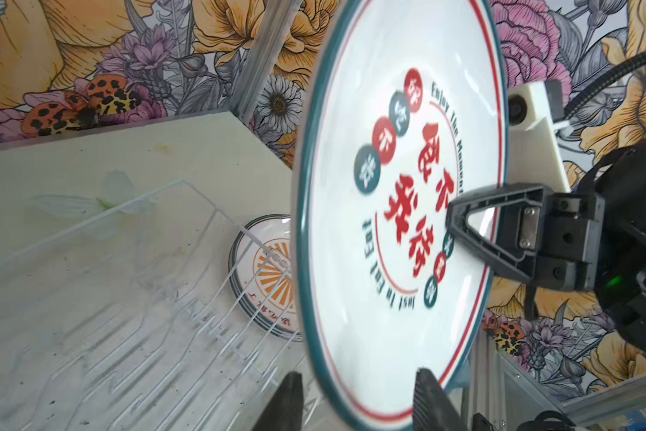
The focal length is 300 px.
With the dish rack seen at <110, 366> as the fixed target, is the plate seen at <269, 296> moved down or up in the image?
down
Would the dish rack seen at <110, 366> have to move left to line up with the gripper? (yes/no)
no
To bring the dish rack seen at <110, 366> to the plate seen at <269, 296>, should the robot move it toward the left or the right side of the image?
right
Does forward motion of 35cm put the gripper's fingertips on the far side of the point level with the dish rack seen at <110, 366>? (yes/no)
yes
